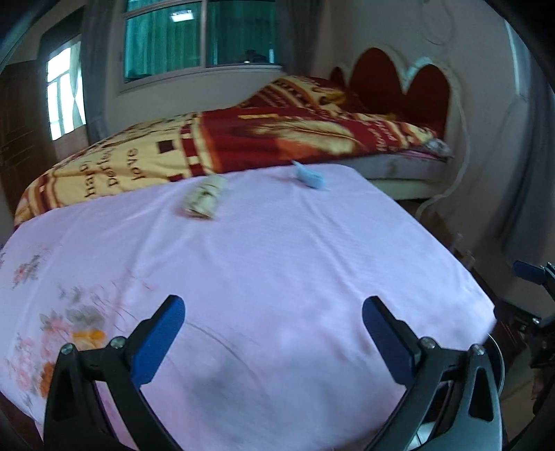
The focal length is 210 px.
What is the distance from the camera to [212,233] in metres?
0.307

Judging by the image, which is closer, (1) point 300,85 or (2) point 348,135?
(2) point 348,135

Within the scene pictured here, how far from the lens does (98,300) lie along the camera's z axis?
0.645 feet

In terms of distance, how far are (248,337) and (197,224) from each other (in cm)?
21.0

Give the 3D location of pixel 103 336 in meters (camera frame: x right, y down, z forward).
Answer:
(-0.185, 0.110, 0.159)

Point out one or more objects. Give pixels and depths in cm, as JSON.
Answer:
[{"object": "crumpled beige wrapper", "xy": [202, 201], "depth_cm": 33.6}, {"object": "red heart-shaped headboard", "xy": [399, 86], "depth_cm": 85.5}, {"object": "small crumpled light-blue scrap", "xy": [309, 176], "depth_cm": 41.4}, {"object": "pale pink cloth", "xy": [278, 263], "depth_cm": 25.6}]

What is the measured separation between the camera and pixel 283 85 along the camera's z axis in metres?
1.319

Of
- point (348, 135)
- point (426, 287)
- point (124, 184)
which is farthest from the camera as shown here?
point (348, 135)

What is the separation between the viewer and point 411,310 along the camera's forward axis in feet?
0.609

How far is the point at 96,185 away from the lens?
1.448 ft

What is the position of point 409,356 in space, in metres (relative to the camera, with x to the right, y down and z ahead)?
(0.052, 0.046, 0.058)

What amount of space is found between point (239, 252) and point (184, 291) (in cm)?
8.8

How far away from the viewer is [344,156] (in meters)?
0.582

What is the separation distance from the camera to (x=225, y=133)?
0.524 metres

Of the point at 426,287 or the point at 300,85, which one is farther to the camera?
the point at 300,85

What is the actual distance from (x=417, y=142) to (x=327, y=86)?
901 mm

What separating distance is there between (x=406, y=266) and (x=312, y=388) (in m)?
0.196

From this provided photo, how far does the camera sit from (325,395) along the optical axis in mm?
131
